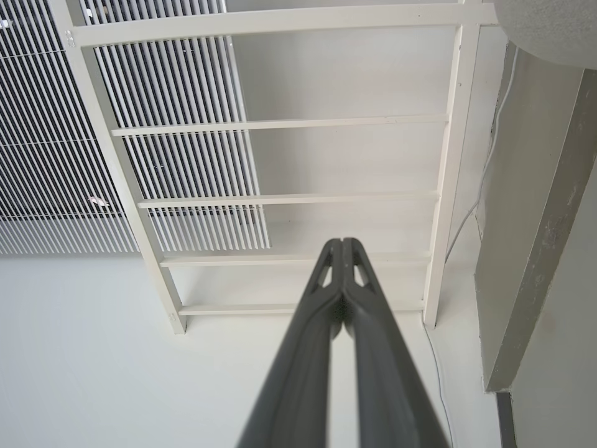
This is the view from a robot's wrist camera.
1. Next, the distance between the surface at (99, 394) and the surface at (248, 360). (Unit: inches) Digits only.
20.3
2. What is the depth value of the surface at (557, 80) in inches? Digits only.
20.4
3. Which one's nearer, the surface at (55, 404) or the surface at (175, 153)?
surface at (175, 153)
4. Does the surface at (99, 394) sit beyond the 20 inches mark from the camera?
yes
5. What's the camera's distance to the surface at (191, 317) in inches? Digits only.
43.0
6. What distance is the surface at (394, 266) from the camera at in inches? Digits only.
40.1
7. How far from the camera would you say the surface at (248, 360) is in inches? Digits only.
40.2
